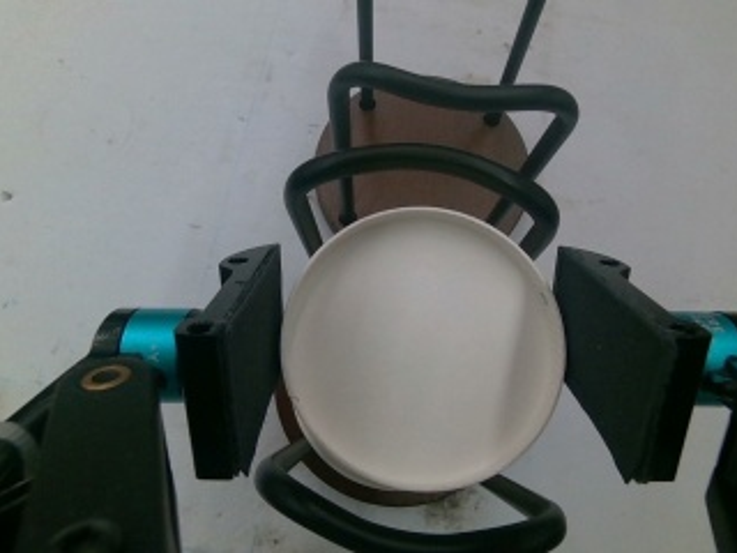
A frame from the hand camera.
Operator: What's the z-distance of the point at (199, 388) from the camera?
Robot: 7.2 cm
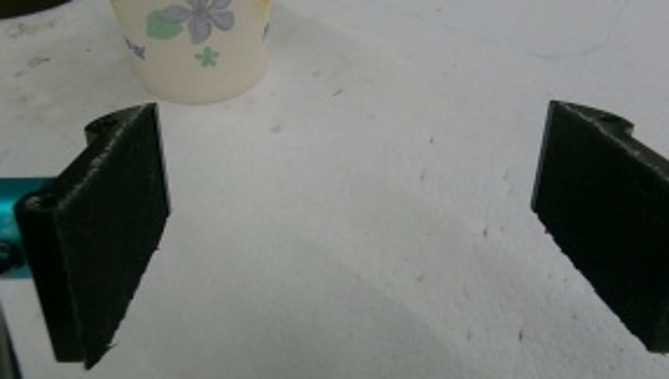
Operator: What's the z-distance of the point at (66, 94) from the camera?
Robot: 19.1 cm
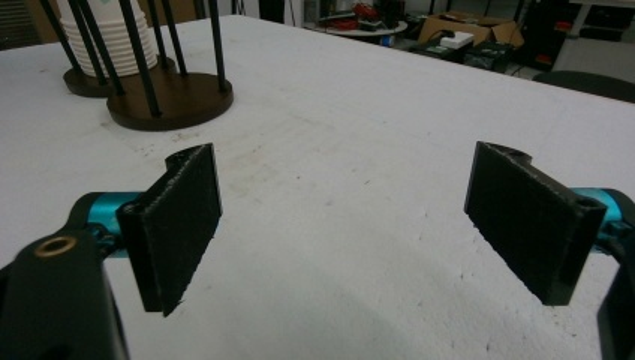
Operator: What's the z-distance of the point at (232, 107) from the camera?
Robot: 29.7 cm
